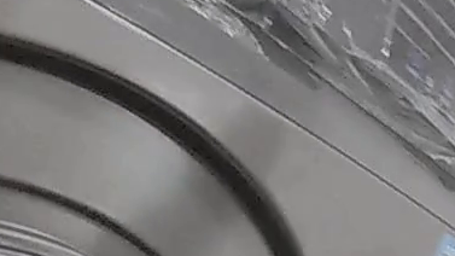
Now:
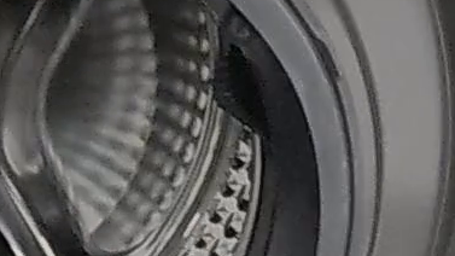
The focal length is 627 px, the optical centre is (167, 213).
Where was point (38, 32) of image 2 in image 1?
out of view
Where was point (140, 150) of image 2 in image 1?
out of view
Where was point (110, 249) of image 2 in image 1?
out of view
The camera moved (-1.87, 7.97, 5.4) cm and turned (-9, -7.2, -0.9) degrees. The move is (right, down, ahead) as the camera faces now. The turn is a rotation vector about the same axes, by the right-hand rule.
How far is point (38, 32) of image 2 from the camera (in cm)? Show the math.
Match in image 1: out of view, so can't triangulate
Depth by eye ≈ 46.4 cm
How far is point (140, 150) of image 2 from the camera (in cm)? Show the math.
Match in image 1: out of view, so can't triangulate
Depth by eye ≈ 57.9 cm
